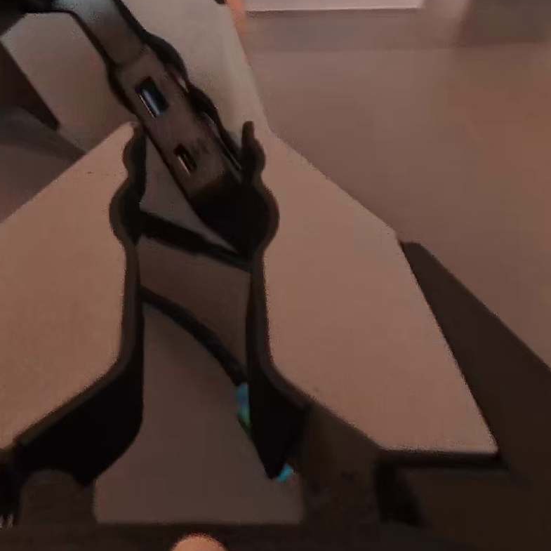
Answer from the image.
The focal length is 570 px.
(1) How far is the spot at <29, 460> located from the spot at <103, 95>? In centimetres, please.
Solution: 13.1 centimetres.
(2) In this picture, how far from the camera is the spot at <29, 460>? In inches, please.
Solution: 2.5 inches.
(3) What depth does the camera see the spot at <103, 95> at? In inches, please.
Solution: 6.5 inches.
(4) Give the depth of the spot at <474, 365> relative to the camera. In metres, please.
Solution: 0.082 metres.
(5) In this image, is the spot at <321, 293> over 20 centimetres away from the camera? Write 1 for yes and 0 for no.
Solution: 0
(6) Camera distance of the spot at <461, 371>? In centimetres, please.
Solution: 8.1 centimetres.
